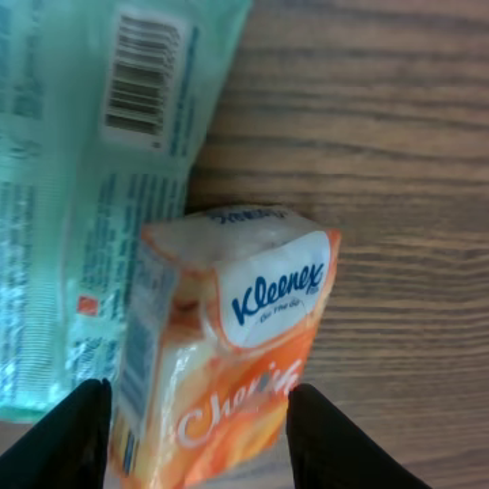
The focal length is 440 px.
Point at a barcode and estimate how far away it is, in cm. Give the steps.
Location: (141, 83)
Endpoints: (111, 75), (173, 85)
Apparent span = √((173 - 111)² + (85 - 75)²) = 63 px
Physical span ≈ 1.4 cm
Distance from the camera = focal length · physical span / apparent span = 440 · 1.4 / 63 = 9.8 cm
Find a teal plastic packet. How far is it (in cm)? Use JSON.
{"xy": [45, 95], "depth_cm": 9.7}
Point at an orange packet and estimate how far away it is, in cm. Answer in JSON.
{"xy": [235, 269], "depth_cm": 9.2}
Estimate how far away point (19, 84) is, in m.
0.10
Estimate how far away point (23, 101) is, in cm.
9.6
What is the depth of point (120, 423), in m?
0.11
